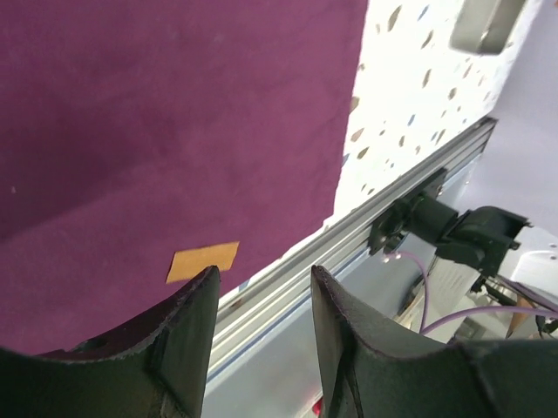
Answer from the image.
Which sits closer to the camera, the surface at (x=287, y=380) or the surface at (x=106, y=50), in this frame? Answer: the surface at (x=106, y=50)
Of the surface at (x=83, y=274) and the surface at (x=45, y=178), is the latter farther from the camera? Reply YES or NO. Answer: NO
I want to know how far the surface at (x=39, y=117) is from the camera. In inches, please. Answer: 5.1 inches
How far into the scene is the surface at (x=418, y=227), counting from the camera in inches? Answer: 19.4 inches
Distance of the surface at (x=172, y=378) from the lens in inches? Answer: 3.1 inches
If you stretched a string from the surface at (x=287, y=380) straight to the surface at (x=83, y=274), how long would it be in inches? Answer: 17.8 inches
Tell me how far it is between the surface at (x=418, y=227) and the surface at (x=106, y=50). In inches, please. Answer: 17.9 inches
